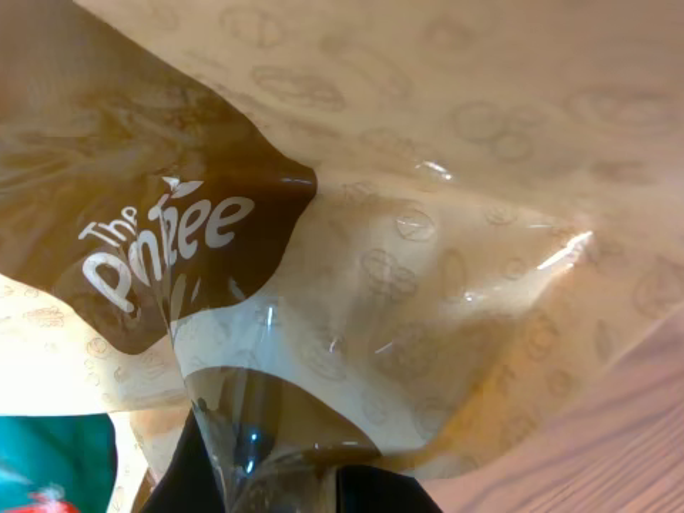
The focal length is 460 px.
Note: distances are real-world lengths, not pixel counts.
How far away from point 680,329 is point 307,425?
363 millimetres

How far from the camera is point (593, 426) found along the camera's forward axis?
315 millimetres

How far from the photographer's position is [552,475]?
30.2 centimetres

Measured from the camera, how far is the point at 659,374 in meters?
0.334

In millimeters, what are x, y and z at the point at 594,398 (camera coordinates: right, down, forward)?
(165, 93, 320)

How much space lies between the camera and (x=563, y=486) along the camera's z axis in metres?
0.303

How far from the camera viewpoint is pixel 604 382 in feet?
1.062

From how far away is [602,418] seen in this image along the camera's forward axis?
31.8cm

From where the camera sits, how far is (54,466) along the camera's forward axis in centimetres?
18.8

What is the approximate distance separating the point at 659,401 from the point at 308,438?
1.141 ft

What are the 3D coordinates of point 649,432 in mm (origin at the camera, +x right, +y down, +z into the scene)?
(201, 116, 324)

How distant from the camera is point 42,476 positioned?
7.20 inches

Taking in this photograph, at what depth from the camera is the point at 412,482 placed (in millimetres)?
59

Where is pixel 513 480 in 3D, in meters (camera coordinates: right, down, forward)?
(0.105, 0.139, 0.296)
